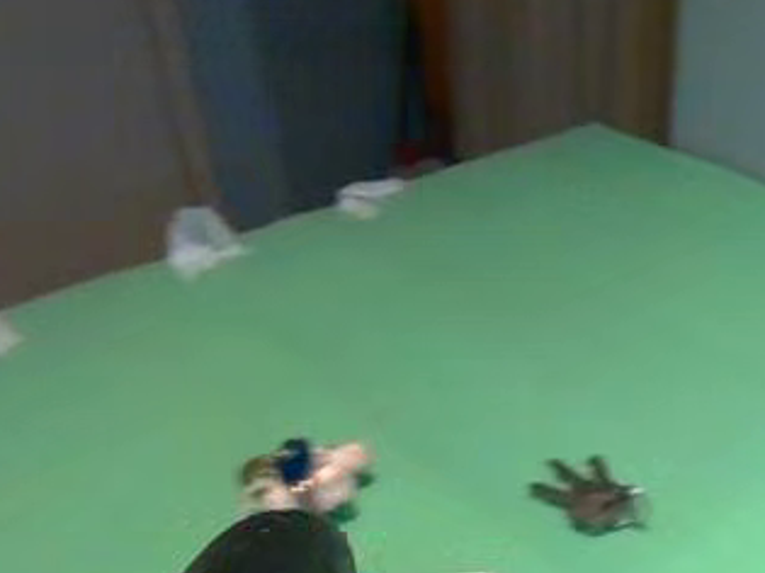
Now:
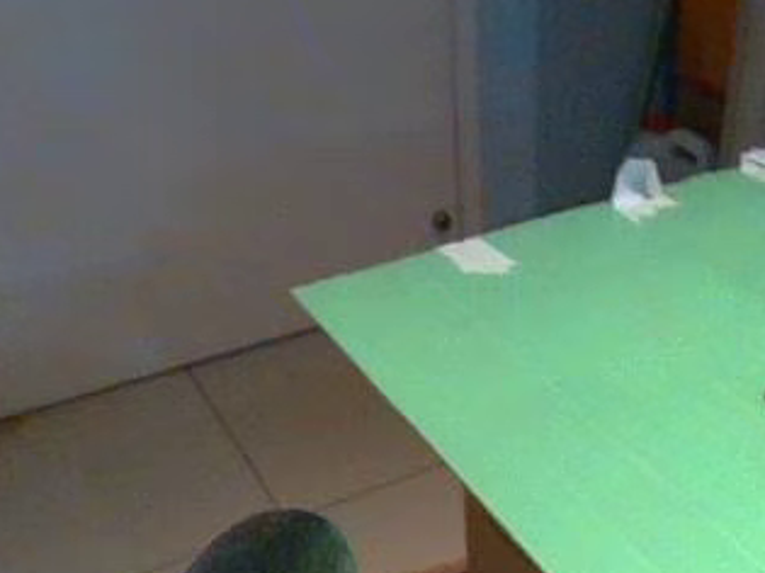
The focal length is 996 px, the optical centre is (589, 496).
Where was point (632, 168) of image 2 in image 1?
[189, 218]
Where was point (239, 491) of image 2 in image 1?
out of view
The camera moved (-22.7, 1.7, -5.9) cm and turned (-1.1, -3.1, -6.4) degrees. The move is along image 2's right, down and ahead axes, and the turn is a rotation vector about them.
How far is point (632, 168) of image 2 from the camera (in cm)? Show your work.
Same point in image 1: (189, 218)
Lens distortion: small
Corrected for the turn = (189, 218) rotated by (1.1, 3.1, 6.4) degrees = (282, 163)
Parallax in x = 282 - 632 = -350 px
Pixels from centre = 282 - 589 = -307 px
Depth = (focal length * move right - pixels from centre * move ahead) / parallax = (996 * (-22.7) - (-307) * (-5.9)) / (-350) = (-22609.2 - 1811.3) / (-350) = -24420.5 / (-350) = 69.8 cm
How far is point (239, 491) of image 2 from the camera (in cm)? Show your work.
Same point in image 1: out of view, so can't triangulate
Depth: about 116.4 cm
